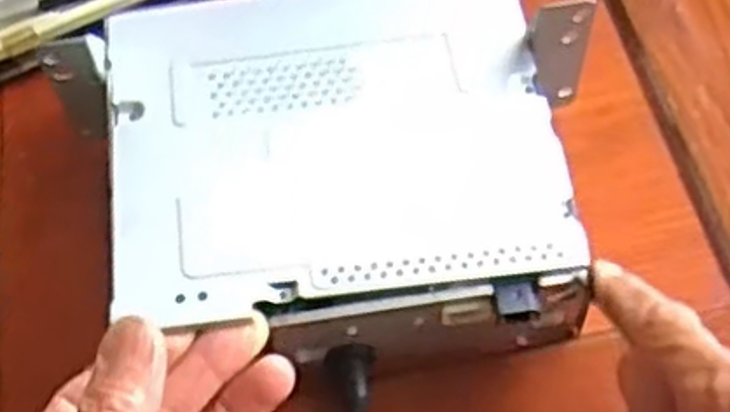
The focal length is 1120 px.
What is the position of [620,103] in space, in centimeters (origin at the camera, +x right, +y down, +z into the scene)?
(11.5, -4.6, 50.4)

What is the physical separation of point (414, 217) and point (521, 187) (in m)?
0.043

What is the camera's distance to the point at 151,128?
1.463 ft

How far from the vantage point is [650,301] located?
1.244 ft

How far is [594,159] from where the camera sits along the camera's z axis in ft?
1.618

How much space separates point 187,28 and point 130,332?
0.161 m

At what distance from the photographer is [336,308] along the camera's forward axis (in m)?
0.411

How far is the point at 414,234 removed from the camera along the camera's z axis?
0.418 meters

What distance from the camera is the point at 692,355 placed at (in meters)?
0.357

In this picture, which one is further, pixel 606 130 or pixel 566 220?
pixel 606 130

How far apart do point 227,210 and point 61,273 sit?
0.096 meters

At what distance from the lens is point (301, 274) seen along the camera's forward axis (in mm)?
409

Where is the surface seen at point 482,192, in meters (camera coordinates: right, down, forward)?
(0.045, -0.005, 0.428)

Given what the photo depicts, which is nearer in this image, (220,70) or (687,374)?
(687,374)

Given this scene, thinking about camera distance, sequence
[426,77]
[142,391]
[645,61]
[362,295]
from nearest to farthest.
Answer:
[142,391]
[362,295]
[426,77]
[645,61]

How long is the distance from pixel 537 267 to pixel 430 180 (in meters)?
0.053

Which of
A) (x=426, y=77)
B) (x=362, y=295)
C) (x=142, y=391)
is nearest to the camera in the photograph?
(x=142, y=391)

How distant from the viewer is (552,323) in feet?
1.457

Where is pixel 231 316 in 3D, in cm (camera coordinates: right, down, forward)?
(-4.8, 4.0, 40.0)

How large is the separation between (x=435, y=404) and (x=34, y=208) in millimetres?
196

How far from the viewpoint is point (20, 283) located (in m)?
0.473
